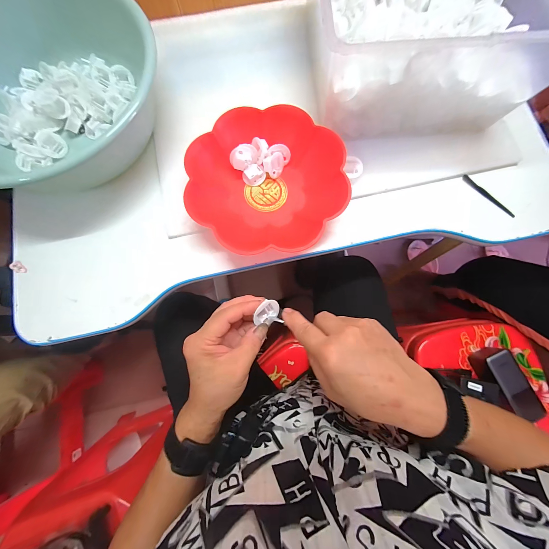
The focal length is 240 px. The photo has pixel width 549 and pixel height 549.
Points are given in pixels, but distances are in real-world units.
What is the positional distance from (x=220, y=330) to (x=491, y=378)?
1.805 ft

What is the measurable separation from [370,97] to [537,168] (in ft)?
0.93

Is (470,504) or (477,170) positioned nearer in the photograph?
(470,504)

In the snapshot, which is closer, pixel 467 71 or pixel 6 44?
pixel 467 71

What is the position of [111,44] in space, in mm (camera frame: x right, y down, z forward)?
(-281, -397, 422)

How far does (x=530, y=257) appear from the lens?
0.99 m

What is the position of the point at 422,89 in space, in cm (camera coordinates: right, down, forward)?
(16.8, -21.0, 27.8)

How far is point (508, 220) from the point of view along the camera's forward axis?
354 mm

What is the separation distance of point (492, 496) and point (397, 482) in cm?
6.7

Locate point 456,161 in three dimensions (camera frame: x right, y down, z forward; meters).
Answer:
(0.274, -0.170, 0.368)

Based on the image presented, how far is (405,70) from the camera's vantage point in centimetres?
25.0

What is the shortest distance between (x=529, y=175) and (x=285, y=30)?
0.42m

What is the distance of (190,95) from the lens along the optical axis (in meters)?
0.37

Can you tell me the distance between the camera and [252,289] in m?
0.96

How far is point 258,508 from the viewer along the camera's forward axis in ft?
0.58

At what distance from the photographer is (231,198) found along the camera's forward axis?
334 millimetres

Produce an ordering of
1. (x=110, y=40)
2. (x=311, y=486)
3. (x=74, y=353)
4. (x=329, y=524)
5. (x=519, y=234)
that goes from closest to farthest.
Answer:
(x=329, y=524) → (x=311, y=486) → (x=519, y=234) → (x=110, y=40) → (x=74, y=353)

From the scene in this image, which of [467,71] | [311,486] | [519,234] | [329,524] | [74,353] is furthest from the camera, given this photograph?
[74,353]

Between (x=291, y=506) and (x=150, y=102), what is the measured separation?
50.1 cm

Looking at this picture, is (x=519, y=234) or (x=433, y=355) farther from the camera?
(x=433, y=355)

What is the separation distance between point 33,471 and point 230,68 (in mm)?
1313

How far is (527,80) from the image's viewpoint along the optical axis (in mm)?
295

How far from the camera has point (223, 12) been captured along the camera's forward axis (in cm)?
40.6
